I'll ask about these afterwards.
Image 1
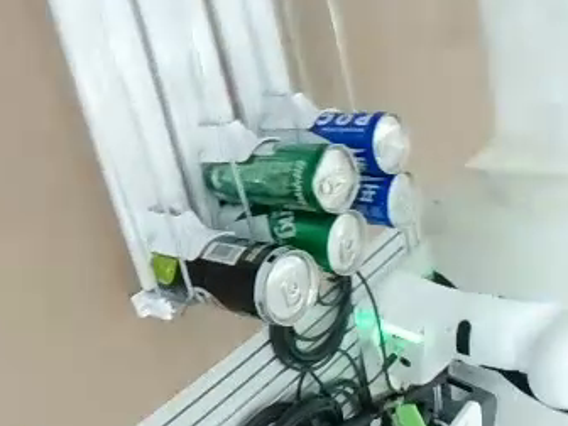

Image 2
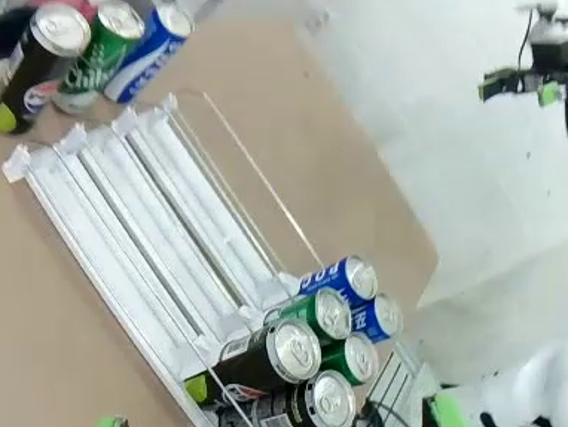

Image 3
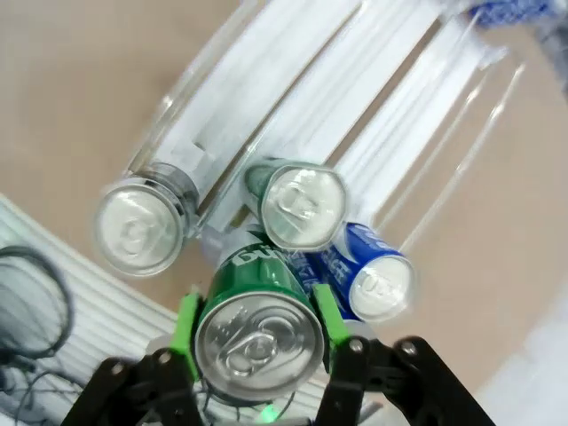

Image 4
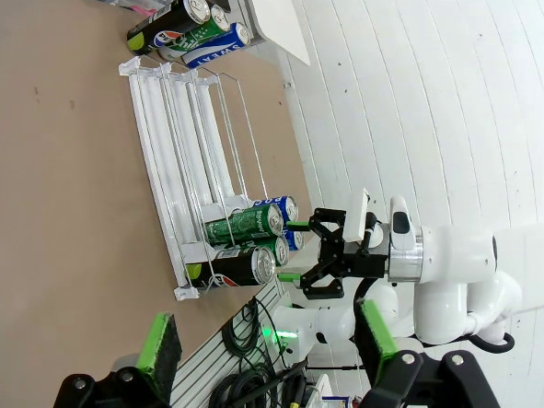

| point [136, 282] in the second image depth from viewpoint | 0.52 m. |
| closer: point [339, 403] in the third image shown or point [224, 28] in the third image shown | Point [339, 403] in the third image shown. |
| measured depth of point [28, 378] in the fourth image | 0.25 m. |
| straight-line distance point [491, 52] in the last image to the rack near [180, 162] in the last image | 1.99 m. |
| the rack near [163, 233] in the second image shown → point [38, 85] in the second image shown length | 0.21 m. |
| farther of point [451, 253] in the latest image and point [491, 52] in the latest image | Point [491, 52] in the latest image. |
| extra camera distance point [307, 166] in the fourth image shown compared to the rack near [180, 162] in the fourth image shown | 1.58 m. |
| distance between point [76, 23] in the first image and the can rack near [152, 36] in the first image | 0.07 m. |
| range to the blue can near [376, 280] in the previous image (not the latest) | 0.20 m. |
